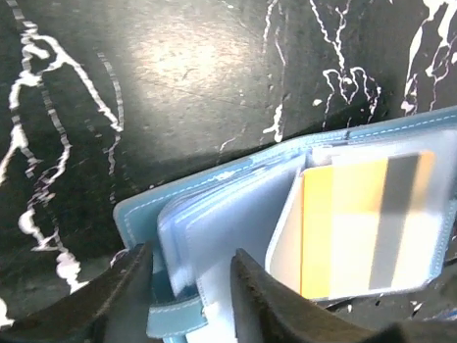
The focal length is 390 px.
fingertips to the card holder at <228, 207>, forward component along the gripper's pointing direction only? Answer in a sentence.
Projected onto the approach axis, the distance from the fingertips to the card holder at <228, 207> comes to 16 millimeters.
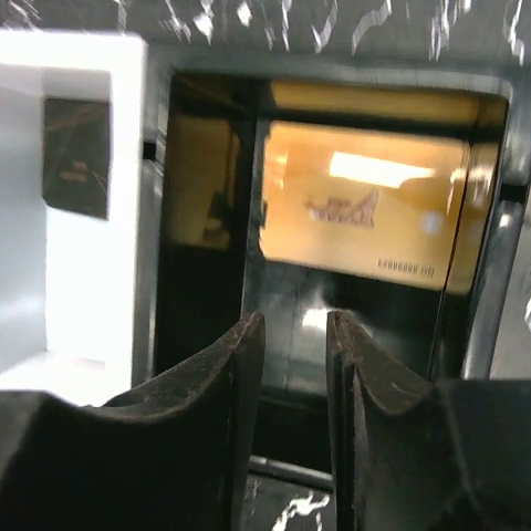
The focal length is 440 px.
fingertips to the gold VIP card at <363, 204>, forward component along the gripper's pointing direction only? Answer in a sentence.
Projected onto the approach axis, the distance from the fingertips to the gold VIP card at <363, 204> comes to 64 millimeters.
